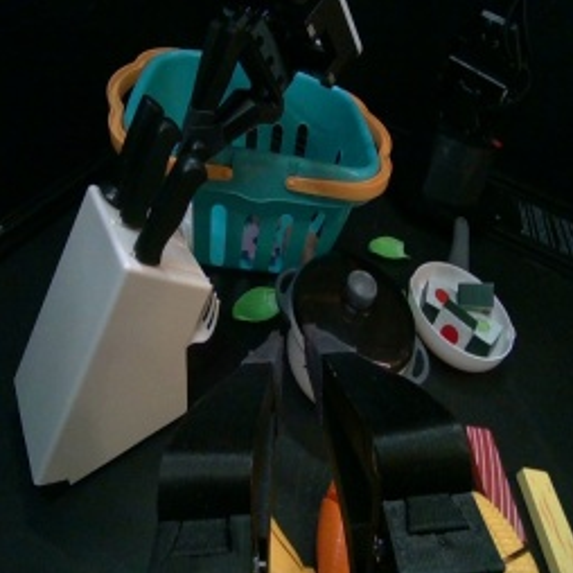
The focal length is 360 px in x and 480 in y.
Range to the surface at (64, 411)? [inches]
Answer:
9.6 inches
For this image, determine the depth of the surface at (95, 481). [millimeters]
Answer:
277 millimeters
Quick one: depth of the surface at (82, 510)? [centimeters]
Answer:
26.3 centimeters
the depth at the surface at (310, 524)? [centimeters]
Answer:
28.7 centimeters
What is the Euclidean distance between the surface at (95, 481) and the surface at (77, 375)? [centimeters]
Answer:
8.1 centimeters
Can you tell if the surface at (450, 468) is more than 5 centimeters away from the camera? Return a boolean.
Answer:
true
